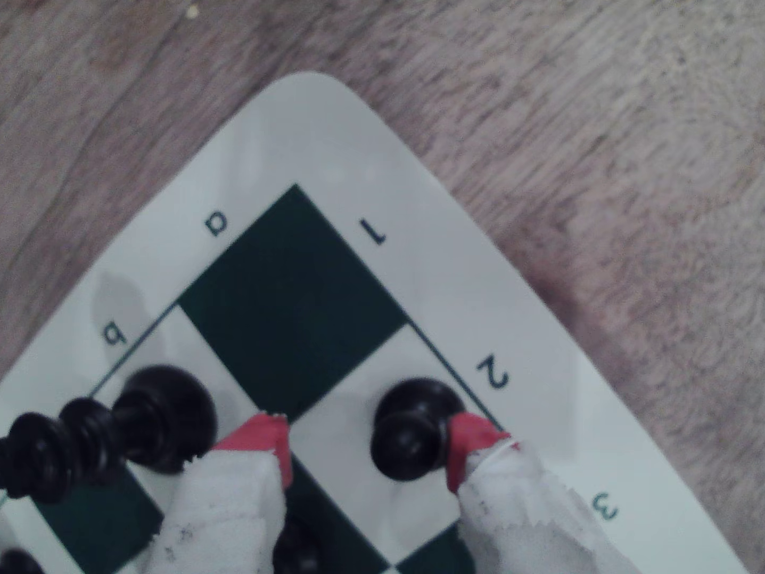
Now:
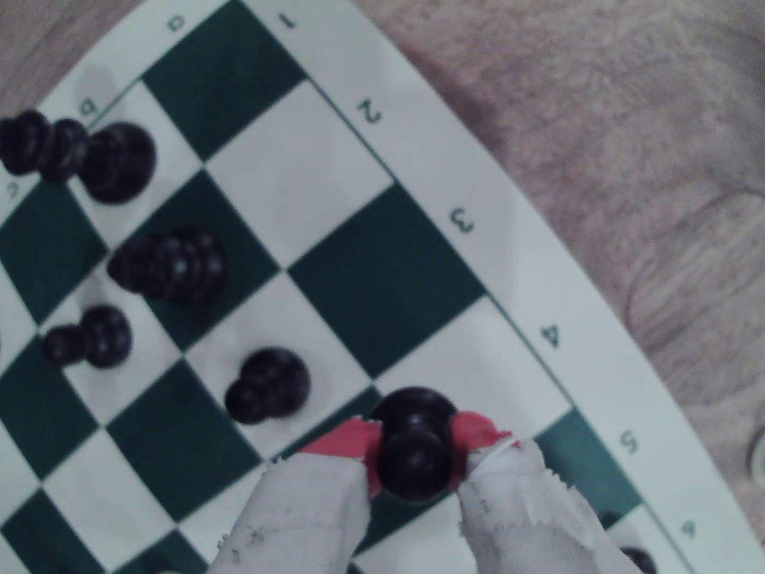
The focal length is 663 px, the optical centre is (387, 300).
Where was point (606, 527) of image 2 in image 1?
out of view
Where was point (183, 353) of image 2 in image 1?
out of view
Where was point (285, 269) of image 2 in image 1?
[390, 563]
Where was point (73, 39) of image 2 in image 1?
[81, 233]
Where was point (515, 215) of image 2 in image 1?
[663, 491]
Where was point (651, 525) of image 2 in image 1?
out of view
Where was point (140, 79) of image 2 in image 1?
[176, 304]
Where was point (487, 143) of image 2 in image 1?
[636, 407]
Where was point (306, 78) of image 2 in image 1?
[404, 323]
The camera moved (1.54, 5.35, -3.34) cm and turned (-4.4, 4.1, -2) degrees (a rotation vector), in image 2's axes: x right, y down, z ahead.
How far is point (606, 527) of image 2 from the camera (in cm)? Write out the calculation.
Same point in image 1: out of view, so can't triangulate
Estimated depth: about 16.2 cm
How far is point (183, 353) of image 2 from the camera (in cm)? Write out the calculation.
Same point in image 1: out of view, so can't triangulate
Estimated depth: about 17.1 cm
